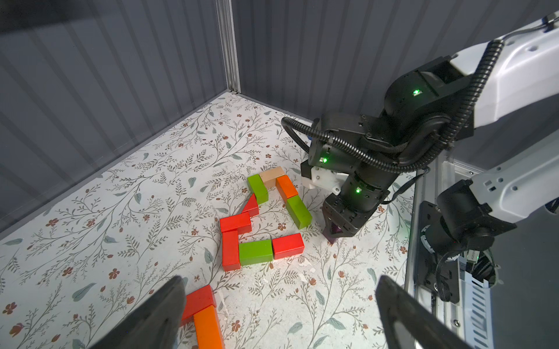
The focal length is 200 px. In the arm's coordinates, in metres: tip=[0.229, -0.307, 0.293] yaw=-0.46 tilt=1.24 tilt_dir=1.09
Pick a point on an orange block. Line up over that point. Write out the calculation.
Orange block: pixel (209, 328)
Where the gripper would land: (271, 346)
Gap right in the image ≈ -0.091 m
Gap up in the image ≈ 0.016 m
Image right, in the arm's axes = (cos(yaw), sin(yaw)) = (cos(-0.46), sin(-0.46)) = (0.896, -0.444)
Image up, in the arm's axes = (-sin(yaw), cos(yaw)) = (0.444, 0.896)
Move = gap right * image right + gap up * image up = -0.091 * (0.896, -0.444) + 0.016 * (0.444, 0.896) = (-0.074, 0.055) m
Target = tip + move = (0.229, -0.307) + (-0.074, 0.055) = (0.155, -0.252) m
Distance to move = sqrt((-0.074)^2 + 0.055^2) = 0.092 m
Lined up before moving (within 0.02 m)? 0.092 >= 0.02, so no
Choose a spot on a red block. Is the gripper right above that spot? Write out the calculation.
Red block: pixel (199, 301)
Where the gripper would land: (271, 346)
Gap right in the image ≈ -0.114 m
Gap up in the image ≈ 0.047 m
Image right, in the arm's axes = (cos(yaw), sin(yaw)) = (cos(-0.46), sin(-0.46)) = (0.896, -0.444)
Image up, in the arm's axes = (-sin(yaw), cos(yaw)) = (0.444, 0.896)
Move = gap right * image right + gap up * image up = -0.114 * (0.896, -0.444) + 0.047 * (0.444, 0.896) = (-0.081, 0.093) m
Target = tip + move = (0.229, -0.307) + (-0.081, 0.093) = (0.148, -0.214) m
Distance to move = sqrt((-0.081)^2 + 0.093^2) = 0.123 m
Lined up (within 0.02 m)? 0.123 >= 0.02, so no
